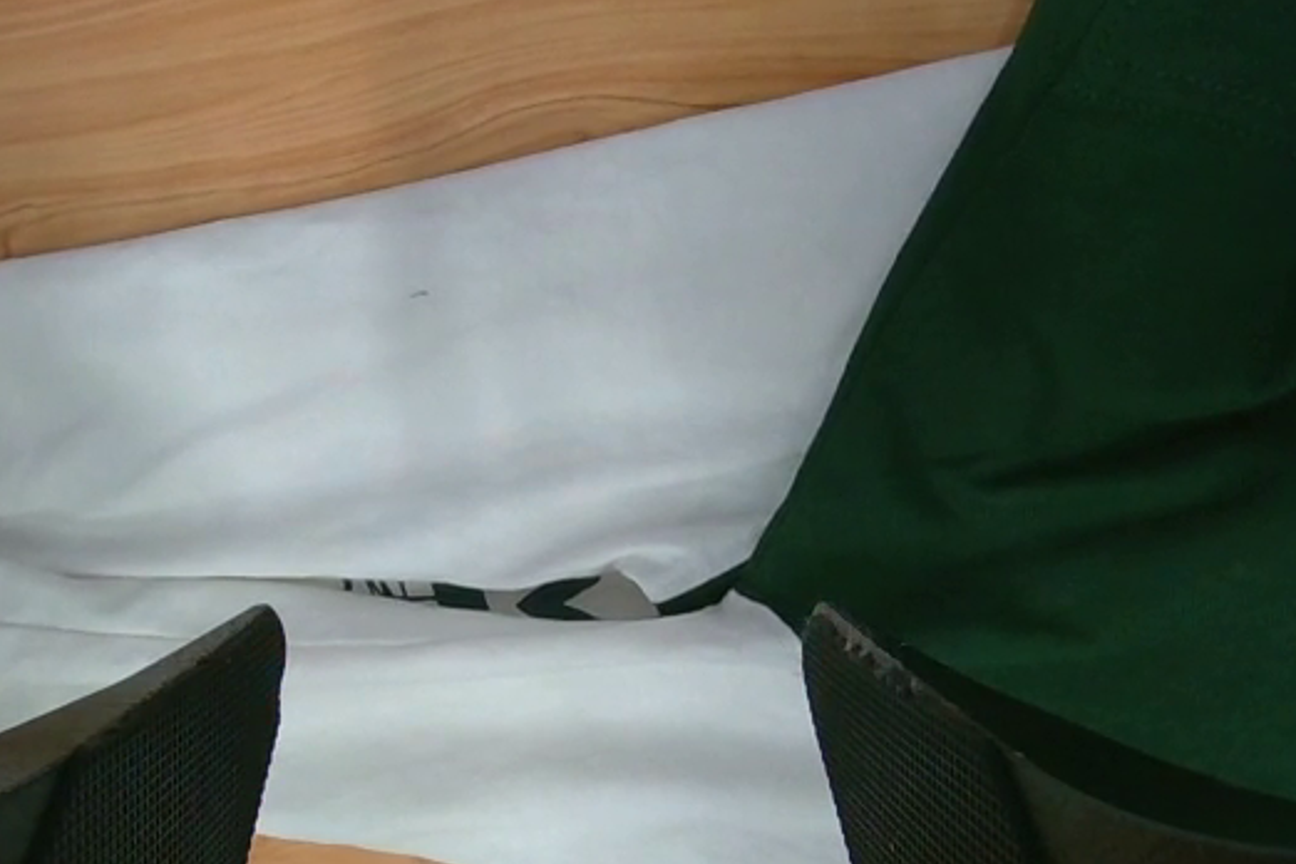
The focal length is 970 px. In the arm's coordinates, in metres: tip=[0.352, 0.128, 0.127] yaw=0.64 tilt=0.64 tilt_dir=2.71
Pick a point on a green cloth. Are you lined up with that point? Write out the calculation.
Green cloth: at (1078, 475)
Spot straight below the gripper: (687, 466)
Gap right in the picture ~ 0.086 m
Gap up in the picture ~ 0.008 m
Picture right, in the arm's axes = (cos(yaw), sin(yaw)) = (cos(0.64), sin(0.64)) = (0.802, 0.597)
Picture up, in the arm's axes = (-sin(yaw), cos(yaw)) = (-0.597, 0.802)
Move = gap right * picture right + gap up * picture up = 0.086 * (0.802, 0.597) + 0.008 * (-0.597, 0.802) = (0.064, 0.058) m
Target = tip + move = (0.352, 0.128) + (0.064, 0.058) = (0.416, 0.186) m
Length of the move = sqrt(0.064**2 + 0.058**2) = 0.086 m
Lined up (within 0.02 m)? 0.086 >= 0.02, so no
